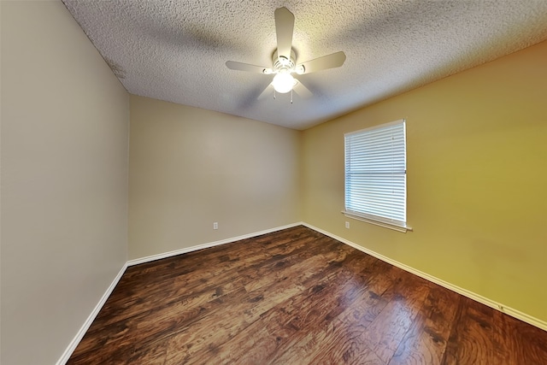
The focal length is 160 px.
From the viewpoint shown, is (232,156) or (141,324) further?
(232,156)

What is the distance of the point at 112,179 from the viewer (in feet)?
5.85

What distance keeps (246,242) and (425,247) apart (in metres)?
2.58

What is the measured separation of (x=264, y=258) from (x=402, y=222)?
198 centimetres

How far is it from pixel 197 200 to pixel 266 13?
247 cm

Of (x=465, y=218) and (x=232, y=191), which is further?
(x=232, y=191)

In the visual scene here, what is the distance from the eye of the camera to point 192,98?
237 cm

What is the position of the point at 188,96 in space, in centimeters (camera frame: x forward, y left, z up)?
(229, 119, 120)

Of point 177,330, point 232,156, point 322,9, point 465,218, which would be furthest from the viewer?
point 232,156

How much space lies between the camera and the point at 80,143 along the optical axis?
4.12 feet

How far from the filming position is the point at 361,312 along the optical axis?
1503mm

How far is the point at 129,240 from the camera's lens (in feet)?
7.36

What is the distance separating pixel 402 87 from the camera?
6.66 feet

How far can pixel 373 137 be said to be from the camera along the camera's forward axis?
2.56m

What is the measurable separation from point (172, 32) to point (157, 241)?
8.23ft

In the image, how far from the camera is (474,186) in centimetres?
166

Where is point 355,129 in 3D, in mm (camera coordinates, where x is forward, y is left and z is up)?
(2791, -1390, 903)

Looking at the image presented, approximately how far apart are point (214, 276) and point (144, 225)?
4.20ft

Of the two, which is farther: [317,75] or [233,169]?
[233,169]

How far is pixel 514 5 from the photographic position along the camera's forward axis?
1.08 meters

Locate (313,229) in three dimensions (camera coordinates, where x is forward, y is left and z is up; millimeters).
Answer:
(3668, -890, -1052)

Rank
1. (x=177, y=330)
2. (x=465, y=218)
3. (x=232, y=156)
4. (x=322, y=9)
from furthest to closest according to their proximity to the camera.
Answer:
(x=232, y=156)
(x=465, y=218)
(x=177, y=330)
(x=322, y=9)

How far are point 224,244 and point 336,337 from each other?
2.16 m
